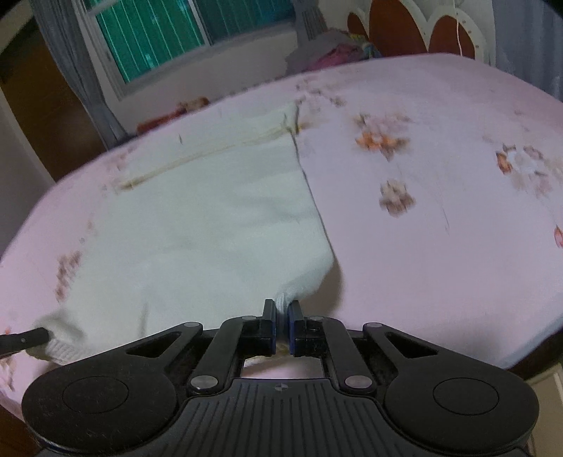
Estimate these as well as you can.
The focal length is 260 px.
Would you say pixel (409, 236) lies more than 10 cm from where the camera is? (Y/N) Y
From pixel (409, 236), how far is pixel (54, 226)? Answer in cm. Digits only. 78.6
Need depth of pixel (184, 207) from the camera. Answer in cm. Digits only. 35.4
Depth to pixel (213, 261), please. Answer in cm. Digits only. 26.6
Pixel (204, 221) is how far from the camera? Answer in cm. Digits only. 31.7
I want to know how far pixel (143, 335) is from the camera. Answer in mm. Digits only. 221
